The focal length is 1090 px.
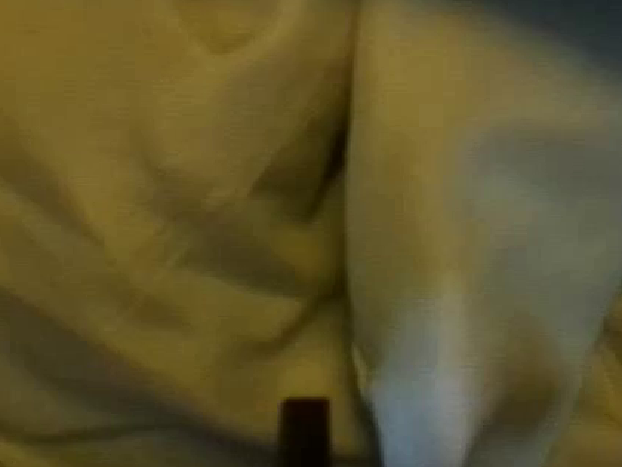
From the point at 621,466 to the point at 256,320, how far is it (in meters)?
0.07

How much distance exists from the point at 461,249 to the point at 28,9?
7.7 centimetres

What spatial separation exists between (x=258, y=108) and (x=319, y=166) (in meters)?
0.01

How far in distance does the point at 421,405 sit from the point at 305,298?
0.03 metres

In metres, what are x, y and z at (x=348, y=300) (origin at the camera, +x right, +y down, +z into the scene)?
(0.006, 0.011, 0.184)

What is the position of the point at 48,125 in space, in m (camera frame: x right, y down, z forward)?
(-0.041, -0.017, 0.172)

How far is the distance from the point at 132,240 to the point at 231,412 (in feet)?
0.11

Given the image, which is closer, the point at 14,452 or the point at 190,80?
the point at 190,80

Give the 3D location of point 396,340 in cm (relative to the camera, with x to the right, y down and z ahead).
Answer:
(1.3, 1.6, 16.1)

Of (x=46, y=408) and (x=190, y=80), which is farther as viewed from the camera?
(x=46, y=408)

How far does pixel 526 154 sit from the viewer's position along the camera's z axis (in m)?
0.17

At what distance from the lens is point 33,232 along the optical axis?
0.578ft

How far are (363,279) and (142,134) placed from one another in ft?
0.13

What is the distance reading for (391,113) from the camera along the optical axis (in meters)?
0.17

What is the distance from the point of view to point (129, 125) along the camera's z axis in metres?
0.17

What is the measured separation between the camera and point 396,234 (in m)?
0.16

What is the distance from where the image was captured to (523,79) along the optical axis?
0.544ft

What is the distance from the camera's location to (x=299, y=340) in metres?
0.18

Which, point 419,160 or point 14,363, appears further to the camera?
point 14,363

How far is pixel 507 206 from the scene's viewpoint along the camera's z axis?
0.17 m

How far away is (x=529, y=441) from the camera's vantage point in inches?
6.57
